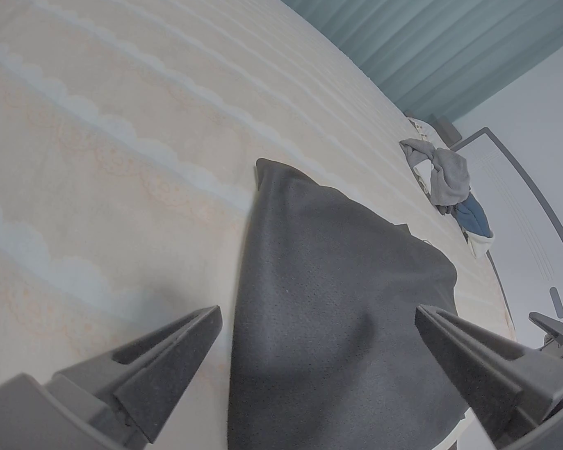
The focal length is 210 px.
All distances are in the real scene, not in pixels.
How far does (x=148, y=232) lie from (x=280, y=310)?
7.4 cm

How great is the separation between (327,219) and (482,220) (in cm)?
77.1

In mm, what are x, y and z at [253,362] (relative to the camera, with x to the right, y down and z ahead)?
(-14, 62, 89)

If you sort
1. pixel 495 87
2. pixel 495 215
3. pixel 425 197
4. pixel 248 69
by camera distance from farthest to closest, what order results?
pixel 495 87, pixel 495 215, pixel 425 197, pixel 248 69

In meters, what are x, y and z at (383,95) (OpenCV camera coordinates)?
(0.525, -0.692, 0.924)

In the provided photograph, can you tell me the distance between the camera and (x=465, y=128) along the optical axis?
1175mm

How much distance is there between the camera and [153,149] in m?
0.110

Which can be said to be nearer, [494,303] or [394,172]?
[394,172]

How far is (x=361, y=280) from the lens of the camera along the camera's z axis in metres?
0.145

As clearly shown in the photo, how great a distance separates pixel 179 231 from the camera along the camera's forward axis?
10.2 centimetres

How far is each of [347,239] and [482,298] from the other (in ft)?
2.058

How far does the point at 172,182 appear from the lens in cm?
11.0

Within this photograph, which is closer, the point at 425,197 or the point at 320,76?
the point at 320,76

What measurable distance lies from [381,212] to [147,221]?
0.237 m

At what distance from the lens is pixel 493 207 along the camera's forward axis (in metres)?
0.843

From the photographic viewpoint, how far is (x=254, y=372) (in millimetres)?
86

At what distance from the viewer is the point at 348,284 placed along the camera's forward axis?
138 millimetres

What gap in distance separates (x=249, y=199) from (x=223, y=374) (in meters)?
0.097

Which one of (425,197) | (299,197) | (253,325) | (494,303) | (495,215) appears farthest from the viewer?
(495,215)

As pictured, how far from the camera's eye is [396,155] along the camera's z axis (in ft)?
1.383

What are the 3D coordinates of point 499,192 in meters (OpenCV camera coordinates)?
(1.252, -0.167, 0.829)

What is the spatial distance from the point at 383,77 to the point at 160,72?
160.6 centimetres
